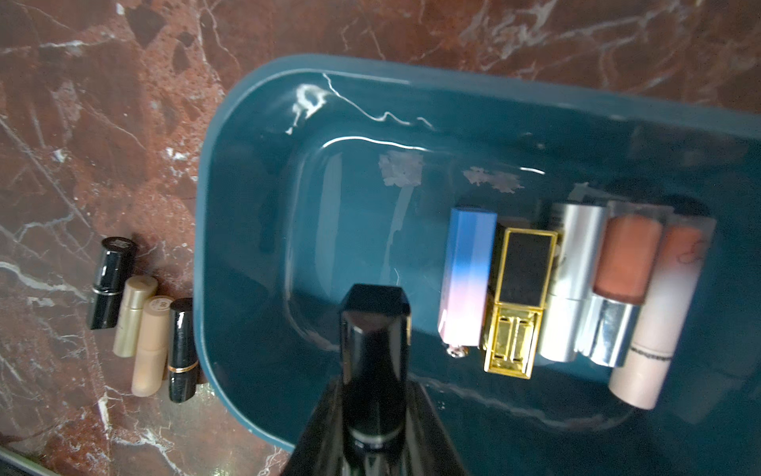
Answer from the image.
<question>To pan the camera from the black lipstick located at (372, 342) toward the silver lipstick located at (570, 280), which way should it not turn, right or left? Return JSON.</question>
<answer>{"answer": "left"}</answer>
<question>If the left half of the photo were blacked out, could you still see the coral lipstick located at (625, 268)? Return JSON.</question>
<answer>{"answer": "yes"}</answer>
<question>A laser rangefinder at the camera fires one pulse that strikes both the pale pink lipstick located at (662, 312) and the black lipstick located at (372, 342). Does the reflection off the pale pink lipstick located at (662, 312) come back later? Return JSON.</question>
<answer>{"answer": "yes"}</answer>
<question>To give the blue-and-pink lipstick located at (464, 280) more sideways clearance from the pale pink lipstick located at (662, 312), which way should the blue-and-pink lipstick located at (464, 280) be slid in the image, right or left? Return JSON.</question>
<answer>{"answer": "left"}</answer>
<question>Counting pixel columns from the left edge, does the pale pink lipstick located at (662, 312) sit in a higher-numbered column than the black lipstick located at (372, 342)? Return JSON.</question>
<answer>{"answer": "yes"}</answer>
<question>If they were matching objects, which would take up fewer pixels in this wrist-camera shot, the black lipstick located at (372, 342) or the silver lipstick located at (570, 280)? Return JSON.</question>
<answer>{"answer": "the silver lipstick"}</answer>
